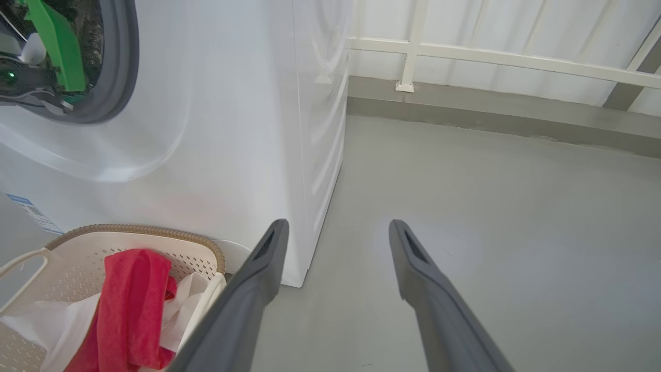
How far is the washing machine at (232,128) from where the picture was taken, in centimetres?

24.7

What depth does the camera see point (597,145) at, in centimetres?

88.4

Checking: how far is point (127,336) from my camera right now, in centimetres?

35.1

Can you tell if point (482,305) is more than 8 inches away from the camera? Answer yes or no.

Yes.

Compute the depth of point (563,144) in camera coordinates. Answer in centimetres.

89.4

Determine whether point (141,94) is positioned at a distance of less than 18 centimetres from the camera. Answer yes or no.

No.

